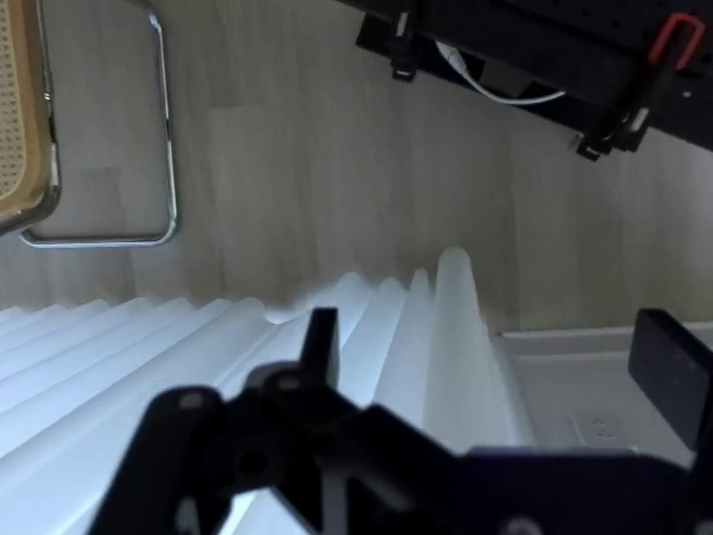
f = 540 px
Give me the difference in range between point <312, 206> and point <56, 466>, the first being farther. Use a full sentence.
Measured from the camera, point <312, 206> sits behind point <56, 466> by 25.2 inches.
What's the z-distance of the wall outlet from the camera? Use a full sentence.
Along the camera's viewing axis, the wall outlet is 30.3 inches out.
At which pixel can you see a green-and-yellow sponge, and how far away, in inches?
I'd need a view that shows the green-and-yellow sponge, and this one doesn't.
